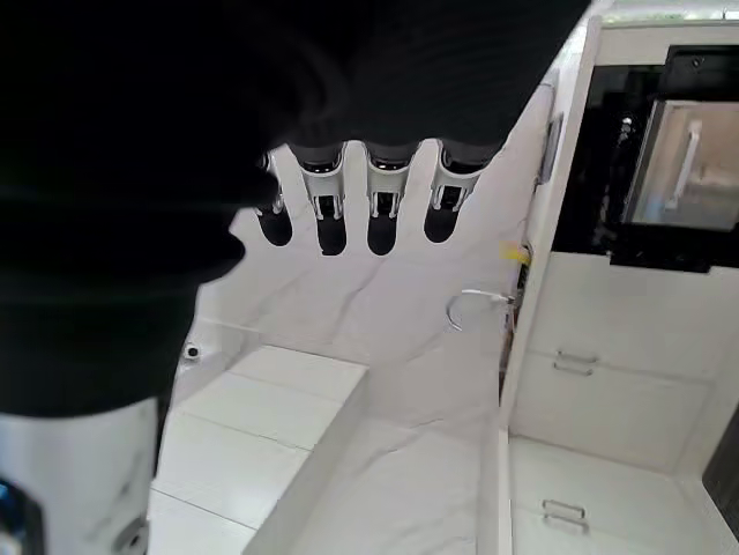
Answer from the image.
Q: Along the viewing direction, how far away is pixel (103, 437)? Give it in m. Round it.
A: Approximately 0.06 meters.
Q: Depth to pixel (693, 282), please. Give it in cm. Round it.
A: Pixel (693, 282) sits about 117 centimeters away.
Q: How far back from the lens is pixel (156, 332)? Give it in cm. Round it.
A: Approximately 6 centimeters.
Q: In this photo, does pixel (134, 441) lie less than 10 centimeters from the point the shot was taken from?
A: Yes.
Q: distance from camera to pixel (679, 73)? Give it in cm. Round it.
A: It's about 100 centimeters away.
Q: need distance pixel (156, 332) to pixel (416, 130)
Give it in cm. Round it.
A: 7 centimeters
